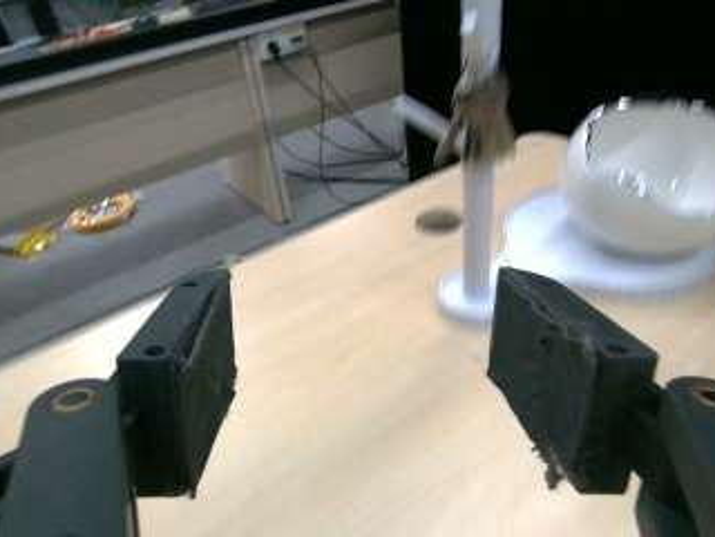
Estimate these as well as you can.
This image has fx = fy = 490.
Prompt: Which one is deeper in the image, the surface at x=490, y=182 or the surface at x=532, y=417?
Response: The surface at x=490, y=182 is further away.

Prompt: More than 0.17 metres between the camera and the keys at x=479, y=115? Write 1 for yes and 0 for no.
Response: 1

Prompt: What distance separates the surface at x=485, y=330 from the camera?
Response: 0.385 metres, roughly.

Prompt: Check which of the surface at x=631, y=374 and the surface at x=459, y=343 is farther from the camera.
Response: The surface at x=459, y=343 lies farther out.

